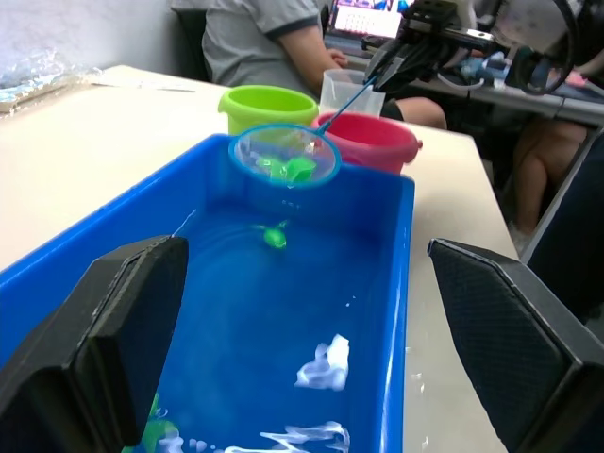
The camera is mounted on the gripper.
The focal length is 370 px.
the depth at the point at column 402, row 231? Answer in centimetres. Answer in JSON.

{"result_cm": 24.5}

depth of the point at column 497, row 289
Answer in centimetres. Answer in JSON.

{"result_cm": 6.9}

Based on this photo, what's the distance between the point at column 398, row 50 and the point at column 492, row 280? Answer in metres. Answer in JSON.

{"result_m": 0.336}

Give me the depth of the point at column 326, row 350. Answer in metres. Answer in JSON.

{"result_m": 0.240}

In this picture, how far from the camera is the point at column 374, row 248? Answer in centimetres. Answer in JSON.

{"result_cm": 33.7}

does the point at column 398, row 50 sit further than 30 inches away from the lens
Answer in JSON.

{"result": false}

